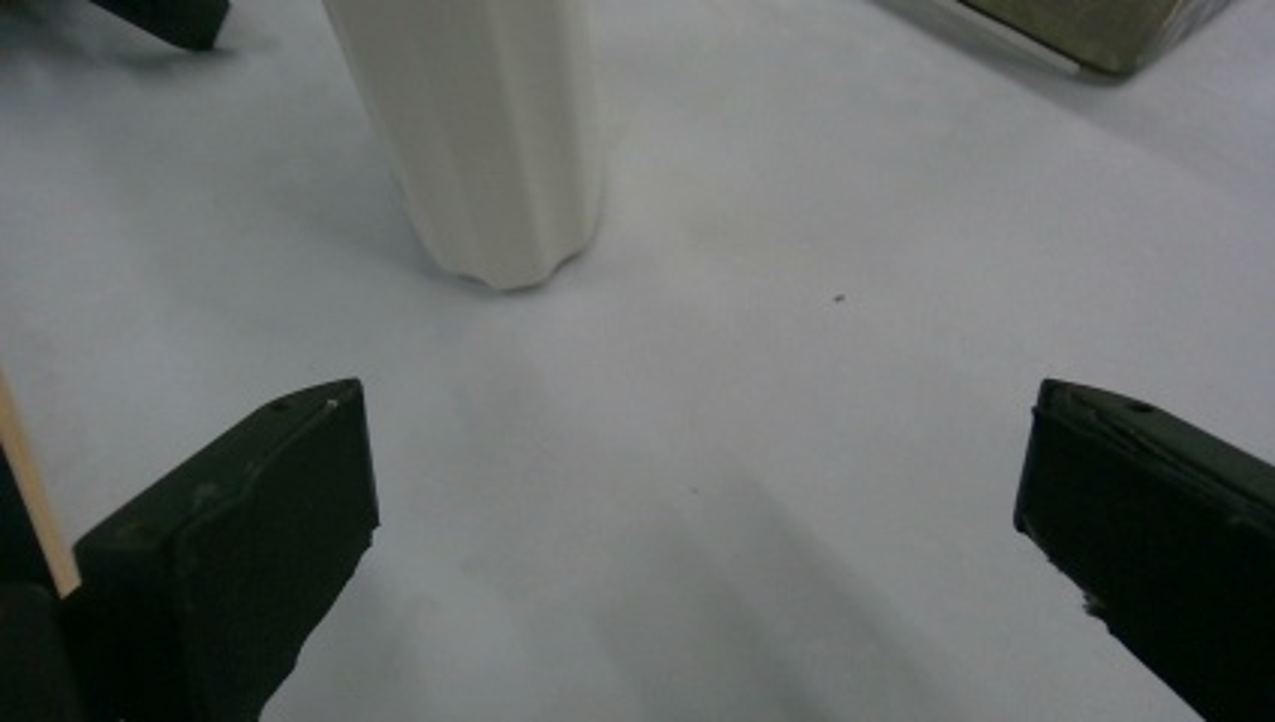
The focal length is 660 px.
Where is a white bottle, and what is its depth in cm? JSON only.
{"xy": [467, 67], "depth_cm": 11.9}
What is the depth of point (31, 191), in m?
0.195
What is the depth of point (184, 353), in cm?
16.4
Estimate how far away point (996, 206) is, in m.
0.185
